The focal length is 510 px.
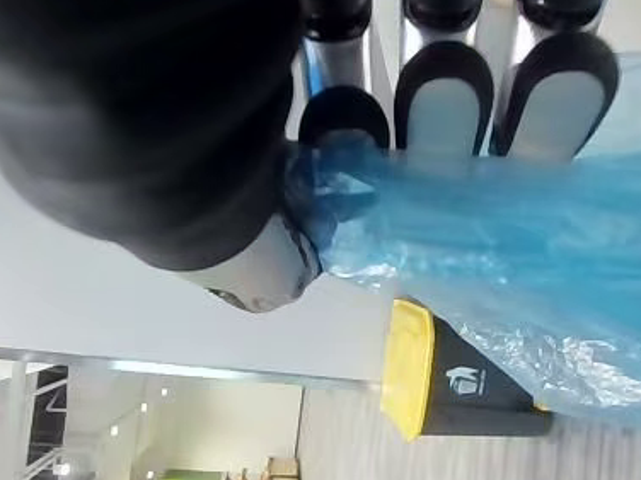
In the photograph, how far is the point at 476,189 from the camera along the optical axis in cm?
9.2

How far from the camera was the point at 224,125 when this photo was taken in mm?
68

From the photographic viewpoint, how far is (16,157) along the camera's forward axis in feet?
0.222

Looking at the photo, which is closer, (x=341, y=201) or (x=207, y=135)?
(x=207, y=135)

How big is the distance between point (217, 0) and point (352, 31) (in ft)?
0.171

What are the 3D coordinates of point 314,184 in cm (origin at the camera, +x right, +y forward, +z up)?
(-0.1, 9.4, 1.0)

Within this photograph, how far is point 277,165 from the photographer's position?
85 mm

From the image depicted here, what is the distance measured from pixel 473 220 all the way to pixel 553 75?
2.9 cm

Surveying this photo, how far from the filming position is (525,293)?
0.094 metres

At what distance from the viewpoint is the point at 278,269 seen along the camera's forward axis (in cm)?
10.3

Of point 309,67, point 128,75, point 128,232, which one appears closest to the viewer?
point 128,75

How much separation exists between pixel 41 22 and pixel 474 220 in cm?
6.8

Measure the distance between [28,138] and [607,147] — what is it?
11.2 cm

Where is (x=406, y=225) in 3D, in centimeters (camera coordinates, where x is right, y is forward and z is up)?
(1.5, 9.2, 0.3)

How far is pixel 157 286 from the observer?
1560 mm

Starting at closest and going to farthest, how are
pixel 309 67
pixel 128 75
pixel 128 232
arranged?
pixel 128 75 < pixel 128 232 < pixel 309 67

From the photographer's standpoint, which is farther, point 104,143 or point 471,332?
point 471,332

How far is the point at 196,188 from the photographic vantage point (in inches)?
2.89

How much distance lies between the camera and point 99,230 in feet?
0.262

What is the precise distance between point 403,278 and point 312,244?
0.063 ft

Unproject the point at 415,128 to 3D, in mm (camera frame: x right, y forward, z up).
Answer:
(18, 100, 21)

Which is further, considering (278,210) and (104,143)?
(278,210)

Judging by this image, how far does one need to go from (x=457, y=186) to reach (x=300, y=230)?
0.100 ft
